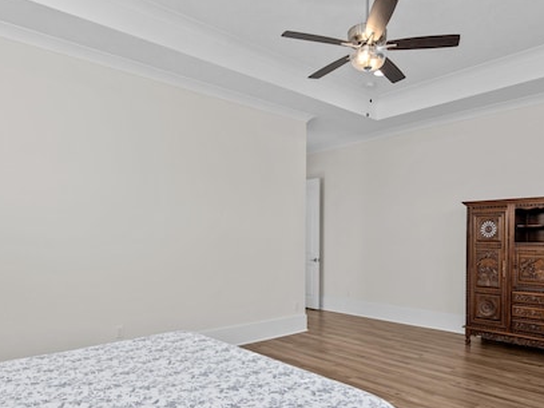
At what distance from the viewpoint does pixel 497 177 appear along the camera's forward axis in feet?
15.9

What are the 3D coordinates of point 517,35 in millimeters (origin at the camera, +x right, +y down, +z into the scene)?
(2359, -1612, 3754)

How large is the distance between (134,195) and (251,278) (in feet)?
5.43

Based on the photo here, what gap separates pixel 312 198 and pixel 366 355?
3.62 metres

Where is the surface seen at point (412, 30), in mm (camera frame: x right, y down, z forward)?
(1311, -1601, 3759)

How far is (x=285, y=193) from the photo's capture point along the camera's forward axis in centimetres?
538

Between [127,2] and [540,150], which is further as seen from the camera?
[540,150]

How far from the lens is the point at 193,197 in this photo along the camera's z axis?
15.0 ft

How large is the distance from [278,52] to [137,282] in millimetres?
2740

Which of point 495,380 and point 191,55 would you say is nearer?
point 495,380

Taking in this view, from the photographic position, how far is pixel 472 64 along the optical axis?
174 inches

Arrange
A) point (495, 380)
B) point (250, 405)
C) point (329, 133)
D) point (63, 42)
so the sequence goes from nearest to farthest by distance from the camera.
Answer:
1. point (250, 405)
2. point (495, 380)
3. point (63, 42)
4. point (329, 133)

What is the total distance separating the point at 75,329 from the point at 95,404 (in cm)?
228

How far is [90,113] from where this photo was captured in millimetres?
3999

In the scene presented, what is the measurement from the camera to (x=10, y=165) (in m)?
3.58

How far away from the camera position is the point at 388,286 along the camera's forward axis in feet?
19.7

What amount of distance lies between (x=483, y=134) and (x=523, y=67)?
105cm

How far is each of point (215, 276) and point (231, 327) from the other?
632 mm

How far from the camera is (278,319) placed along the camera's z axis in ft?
16.9

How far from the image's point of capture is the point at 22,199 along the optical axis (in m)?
3.60

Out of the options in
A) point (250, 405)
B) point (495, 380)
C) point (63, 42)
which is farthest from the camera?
point (63, 42)

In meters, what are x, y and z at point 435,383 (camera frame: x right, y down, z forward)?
(1.42, 1.56, 3.28)

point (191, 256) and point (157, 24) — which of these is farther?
point (191, 256)
